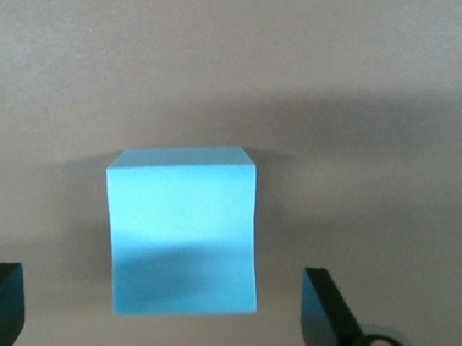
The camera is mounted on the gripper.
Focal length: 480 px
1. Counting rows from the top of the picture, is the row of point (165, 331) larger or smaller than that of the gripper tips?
larger
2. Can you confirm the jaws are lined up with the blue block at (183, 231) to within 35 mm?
yep
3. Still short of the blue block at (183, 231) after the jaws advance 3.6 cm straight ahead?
nope
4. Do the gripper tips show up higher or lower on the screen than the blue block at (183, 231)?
lower
